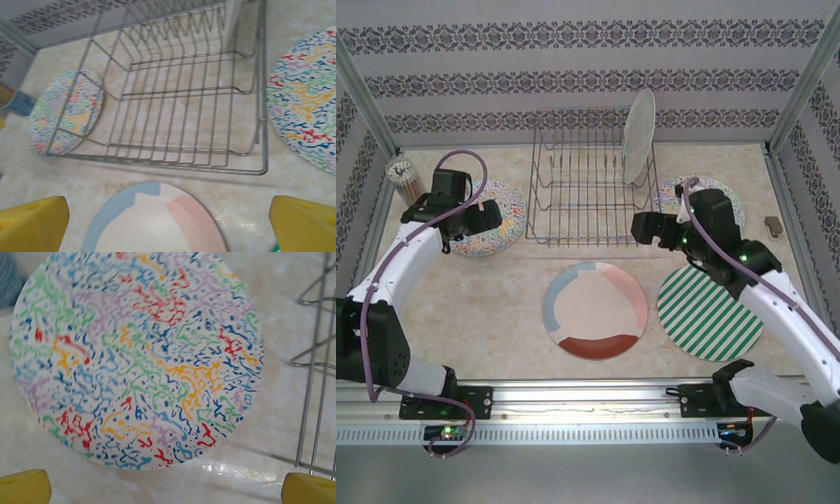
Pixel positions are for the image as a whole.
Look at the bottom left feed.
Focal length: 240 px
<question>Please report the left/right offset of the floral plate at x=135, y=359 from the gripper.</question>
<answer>3.2 cm left</answer>
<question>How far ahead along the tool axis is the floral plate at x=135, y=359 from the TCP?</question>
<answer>approx. 16.1 cm</answer>
